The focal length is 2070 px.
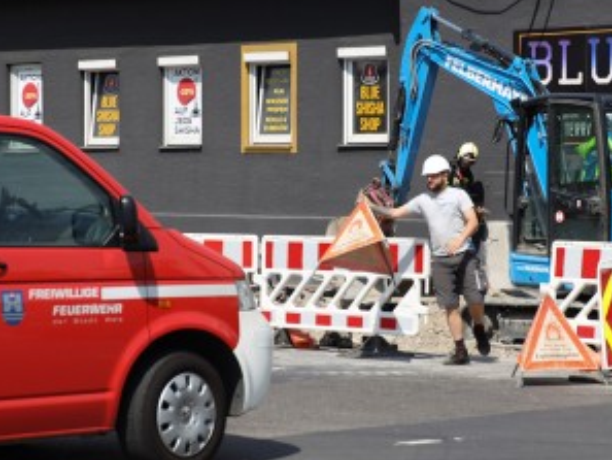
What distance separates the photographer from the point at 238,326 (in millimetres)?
11514

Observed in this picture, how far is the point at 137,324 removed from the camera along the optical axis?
11.0m

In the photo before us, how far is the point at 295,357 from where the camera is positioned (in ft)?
63.2

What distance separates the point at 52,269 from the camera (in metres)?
10.6

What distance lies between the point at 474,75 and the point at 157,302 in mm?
13172

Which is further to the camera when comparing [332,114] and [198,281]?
[332,114]

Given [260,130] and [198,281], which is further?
[260,130]

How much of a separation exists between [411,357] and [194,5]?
16.0 metres

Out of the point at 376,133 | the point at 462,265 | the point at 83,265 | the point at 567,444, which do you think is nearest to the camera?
the point at 83,265

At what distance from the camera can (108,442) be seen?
12.8 metres

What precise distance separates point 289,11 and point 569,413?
19122 millimetres

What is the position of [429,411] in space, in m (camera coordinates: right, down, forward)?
(0.87, 1.28, 14.59)

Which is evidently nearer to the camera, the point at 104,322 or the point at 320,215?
the point at 104,322

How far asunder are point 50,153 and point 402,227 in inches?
814

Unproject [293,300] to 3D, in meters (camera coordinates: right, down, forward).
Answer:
(-0.12, 0.69, 20.44)

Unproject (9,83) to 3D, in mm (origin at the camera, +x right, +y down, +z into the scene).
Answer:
(-5404, -2666, 38066)

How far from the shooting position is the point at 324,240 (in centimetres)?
2042

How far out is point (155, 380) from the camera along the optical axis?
11.1m

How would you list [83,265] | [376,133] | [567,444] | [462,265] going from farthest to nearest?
[376,133] > [462,265] > [567,444] > [83,265]

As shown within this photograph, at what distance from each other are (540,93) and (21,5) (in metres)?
16.5

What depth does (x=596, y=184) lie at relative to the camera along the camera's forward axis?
2196 centimetres

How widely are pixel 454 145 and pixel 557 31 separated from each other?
2.47 m

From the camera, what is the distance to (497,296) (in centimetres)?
2272
